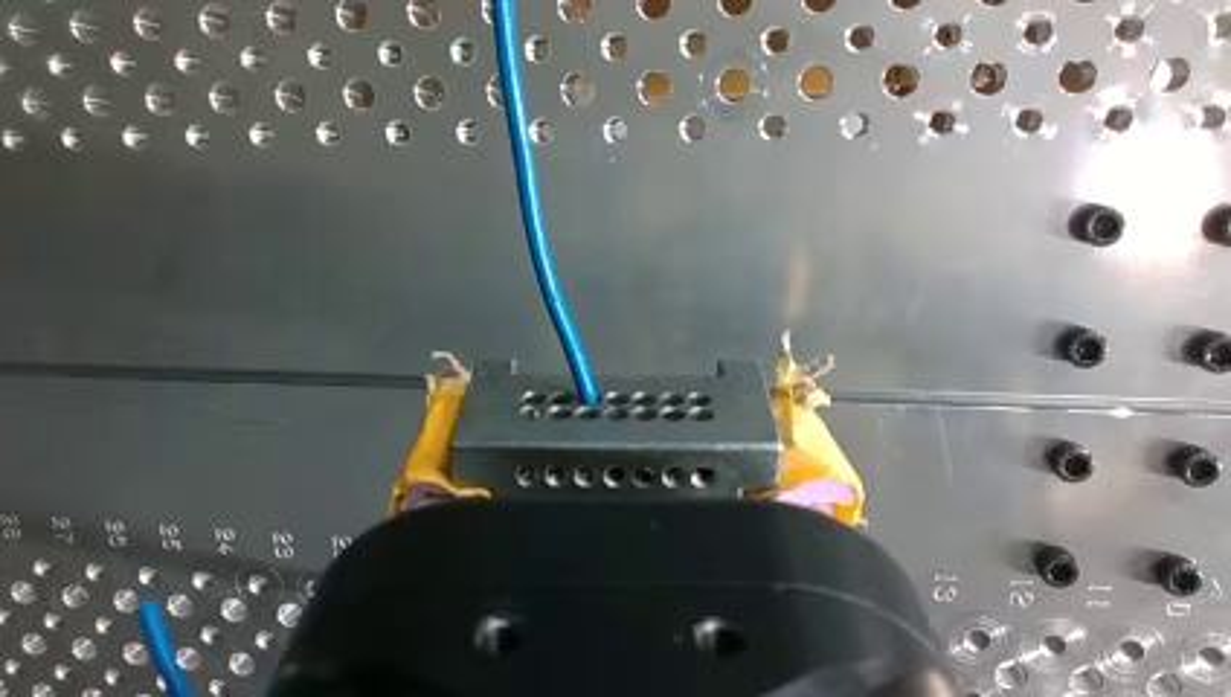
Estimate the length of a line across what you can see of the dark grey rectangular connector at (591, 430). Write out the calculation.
Physical size ≈ 4.4 cm
Opposite edges: (456, 432), (773, 429)
Size in the image = √((773 − 456)² + (432 − 429)²) = 317 px
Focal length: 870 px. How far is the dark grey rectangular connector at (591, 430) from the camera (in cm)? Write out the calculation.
Distance = focal length × physical size / size in the image = 870 × 4.4 / 317 = 12.1 cm
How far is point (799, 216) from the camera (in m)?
0.222
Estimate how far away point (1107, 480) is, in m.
0.226
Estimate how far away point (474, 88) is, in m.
0.228
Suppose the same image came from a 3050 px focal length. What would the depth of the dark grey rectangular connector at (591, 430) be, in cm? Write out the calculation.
Distance = focal length × physical size / size in the image = 3050 × 4.4 / 317 = 42.3 cm
